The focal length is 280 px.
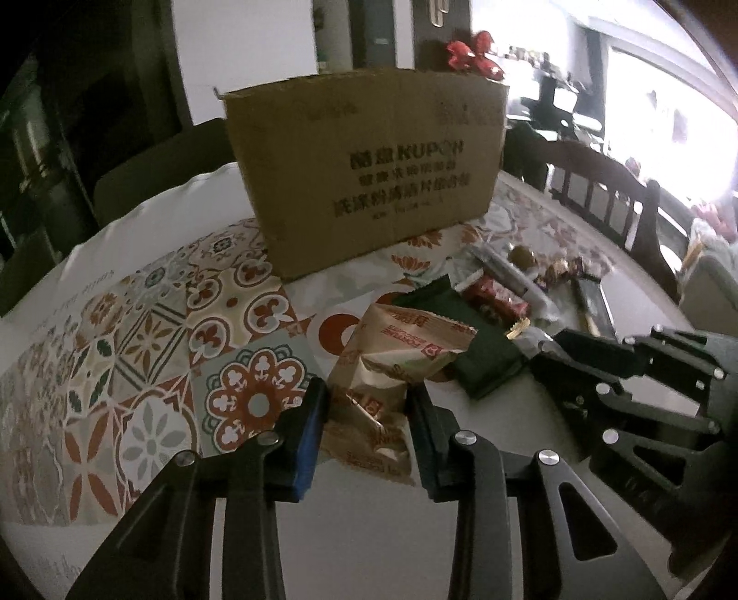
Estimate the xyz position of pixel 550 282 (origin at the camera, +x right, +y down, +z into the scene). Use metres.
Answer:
(0.160, -0.027, 0.208)

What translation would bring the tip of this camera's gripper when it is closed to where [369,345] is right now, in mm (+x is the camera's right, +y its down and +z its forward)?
(2, -22, -15)

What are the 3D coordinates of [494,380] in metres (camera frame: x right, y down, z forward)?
(0.076, 0.039, 0.153)

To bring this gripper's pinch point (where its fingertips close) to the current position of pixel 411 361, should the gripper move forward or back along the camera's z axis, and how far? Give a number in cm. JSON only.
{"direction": "back", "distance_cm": 2.1}

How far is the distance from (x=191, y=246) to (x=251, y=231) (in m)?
0.08

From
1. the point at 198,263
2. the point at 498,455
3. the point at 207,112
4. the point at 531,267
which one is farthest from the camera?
the point at 207,112

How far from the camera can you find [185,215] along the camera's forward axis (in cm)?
34.8

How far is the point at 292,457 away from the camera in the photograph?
0.238 ft

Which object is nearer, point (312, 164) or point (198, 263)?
point (312, 164)

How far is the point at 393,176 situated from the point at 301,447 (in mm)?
190

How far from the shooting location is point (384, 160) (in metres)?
0.18

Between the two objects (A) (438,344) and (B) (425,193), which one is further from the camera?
(B) (425,193)

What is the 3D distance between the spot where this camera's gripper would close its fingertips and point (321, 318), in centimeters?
8.4

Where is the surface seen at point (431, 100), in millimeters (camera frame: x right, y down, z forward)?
(47, -152, 156)

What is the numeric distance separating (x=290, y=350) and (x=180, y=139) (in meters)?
0.59

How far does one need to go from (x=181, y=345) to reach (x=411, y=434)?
0.625 ft

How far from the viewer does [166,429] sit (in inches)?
5.79

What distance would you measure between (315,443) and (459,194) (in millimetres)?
242

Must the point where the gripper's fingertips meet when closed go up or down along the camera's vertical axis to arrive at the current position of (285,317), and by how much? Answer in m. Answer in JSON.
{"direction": "up", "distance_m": 0.032}

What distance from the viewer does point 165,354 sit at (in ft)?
0.61

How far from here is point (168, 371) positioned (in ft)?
0.58

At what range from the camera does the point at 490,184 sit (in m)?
0.25

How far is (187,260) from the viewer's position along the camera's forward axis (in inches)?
10.55

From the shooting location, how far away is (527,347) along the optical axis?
0.457 ft

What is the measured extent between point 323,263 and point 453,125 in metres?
0.15

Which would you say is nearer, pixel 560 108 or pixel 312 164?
pixel 312 164

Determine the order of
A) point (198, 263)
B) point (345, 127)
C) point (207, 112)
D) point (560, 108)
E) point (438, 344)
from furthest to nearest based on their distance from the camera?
point (560, 108) > point (207, 112) > point (198, 263) > point (345, 127) > point (438, 344)
